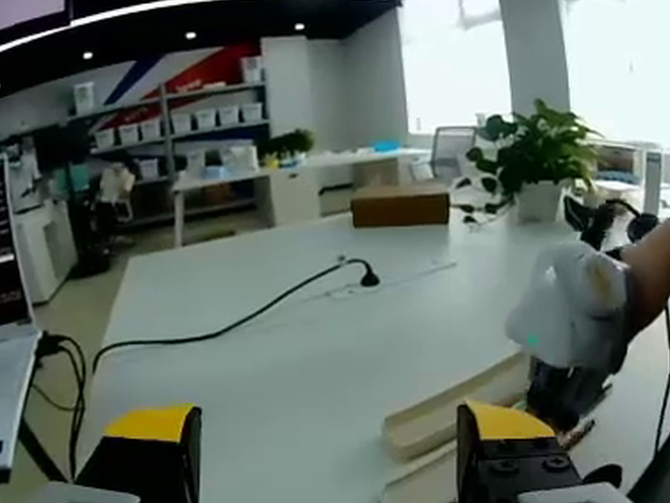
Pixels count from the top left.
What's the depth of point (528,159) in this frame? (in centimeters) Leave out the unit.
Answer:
99.9
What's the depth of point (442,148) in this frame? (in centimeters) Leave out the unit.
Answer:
307.0
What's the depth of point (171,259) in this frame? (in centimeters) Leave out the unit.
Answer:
106.1
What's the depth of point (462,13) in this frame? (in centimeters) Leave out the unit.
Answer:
342.3
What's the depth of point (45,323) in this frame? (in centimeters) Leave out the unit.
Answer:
252.6
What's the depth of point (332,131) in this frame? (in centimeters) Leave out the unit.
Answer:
628.9
